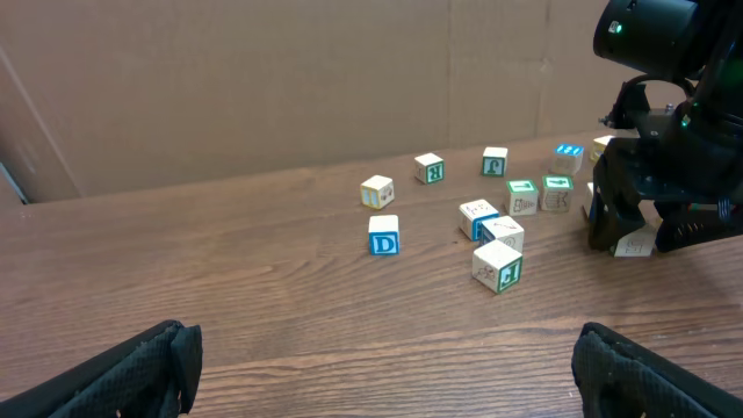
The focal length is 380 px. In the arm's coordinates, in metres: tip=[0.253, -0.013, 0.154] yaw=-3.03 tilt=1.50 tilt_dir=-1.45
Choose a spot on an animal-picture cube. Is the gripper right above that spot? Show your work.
Animal-picture cube: at (377, 187)
Spot straight below the gripper: below the image
Gap right in the image ≈ -0.007 m
Gap up in the image ≈ 0.348 m
Image right, in the arm's axes = (cos(yaw), sin(yaw)) = (cos(-3.03), sin(-3.03)) = (-0.994, -0.111)
Image up, in the arm's axes = (-sin(yaw), cos(yaw)) = (0.111, -0.994)
Move = gap right · image right + gap up · image up = -0.007 · (-0.994, -0.111) + 0.348 · (0.111, -0.994) = (0.046, -0.345) m
Goal = tip + move = (0.253, -0.013) + (0.046, -0.345) = (0.299, -0.358) m
Distance to move = √(0.046² + (-0.345)²) = 0.348 m
Lined up (within 0.02 m)? 0.348 ≥ 0.02, so no
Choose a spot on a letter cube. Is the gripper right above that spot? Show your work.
Letter cube: at (496, 259)
Spot straight below the gripper: below the image
Gap right in the image ≈ 0.094 m
Gap up in the image ≈ 0.195 m
Image right, in the arm's axes = (cos(yaw), sin(yaw)) = (cos(-3.03), sin(-3.03)) = (-0.994, -0.111)
Image up, in the arm's axes = (-sin(yaw), cos(yaw)) = (0.111, -0.994)
Move = gap right · image right + gap up · image up = 0.094 · (-0.994, -0.111) + 0.195 · (0.111, -0.994) = (-0.072, -0.204) m
Goal = tip + move = (0.253, -0.013) + (-0.072, -0.204) = (0.181, -0.217) m
Distance to move = √((-0.072)² + (-0.204)²) = 0.216 m
Lined up (within 0.02 m)? 0.216 ≥ 0.02, so no
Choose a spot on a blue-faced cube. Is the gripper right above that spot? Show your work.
Blue-faced cube: at (478, 210)
Spot straight below the gripper: below the image
Gap right in the image ≈ 0.098 m
Gap up in the image ≈ 0.276 m
Image right, in the arm's axes = (cos(yaw), sin(yaw)) = (cos(-3.03), sin(-3.03)) = (-0.994, -0.111)
Image up, in the arm's axes = (-sin(yaw), cos(yaw)) = (0.111, -0.994)
Move = gap right · image right + gap up · image up = 0.098 · (-0.994, -0.111) + 0.276 · (0.111, -0.994) = (-0.067, -0.285) m
Goal = tip + move = (0.253, -0.013) + (-0.067, -0.285) = (0.186, -0.298) m
Distance to move = √((-0.067)² + (-0.285)²) = 0.293 m
Lined up (within 0.02 m)? 0.293 ≥ 0.02, so no
